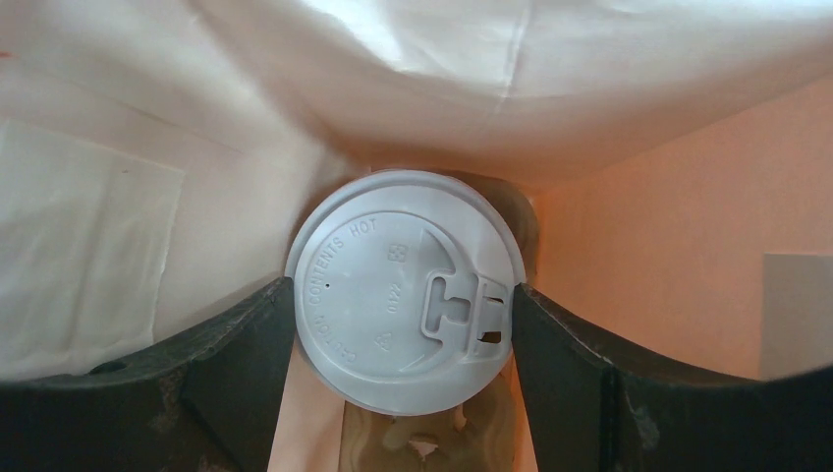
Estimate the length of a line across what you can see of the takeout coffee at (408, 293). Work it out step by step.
True size ~ 8.3 cm
Edges: (385, 172), (432, 413)
Size in the image = sqrt((432 - 385)**2 + (413 - 172)**2) = 246 px
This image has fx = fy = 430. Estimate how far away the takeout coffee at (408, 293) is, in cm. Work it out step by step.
Depth = focal length * true size / size in the image = 430 * 8.3 / 246 = 14.5 cm
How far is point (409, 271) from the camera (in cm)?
14.3
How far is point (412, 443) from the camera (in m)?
0.174
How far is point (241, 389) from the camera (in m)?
0.099
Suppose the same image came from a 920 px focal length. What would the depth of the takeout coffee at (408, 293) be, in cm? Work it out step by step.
Depth = focal length * true size / size in the image = 920 * 8.3 / 246 = 31.0 cm
